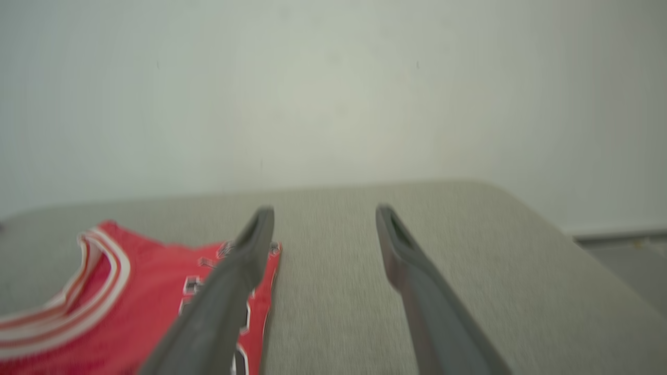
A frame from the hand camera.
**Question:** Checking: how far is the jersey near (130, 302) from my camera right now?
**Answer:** 212mm

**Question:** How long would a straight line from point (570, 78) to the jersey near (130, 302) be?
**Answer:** 863mm

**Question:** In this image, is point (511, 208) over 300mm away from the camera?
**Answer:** Yes

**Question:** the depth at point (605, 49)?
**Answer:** 520mm

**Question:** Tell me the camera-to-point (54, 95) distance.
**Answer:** 575mm

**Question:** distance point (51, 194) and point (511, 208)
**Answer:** 1121mm

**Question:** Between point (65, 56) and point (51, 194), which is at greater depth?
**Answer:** Point (51, 194)

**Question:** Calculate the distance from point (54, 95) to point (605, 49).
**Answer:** 1264mm

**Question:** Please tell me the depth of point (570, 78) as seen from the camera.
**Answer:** 549mm

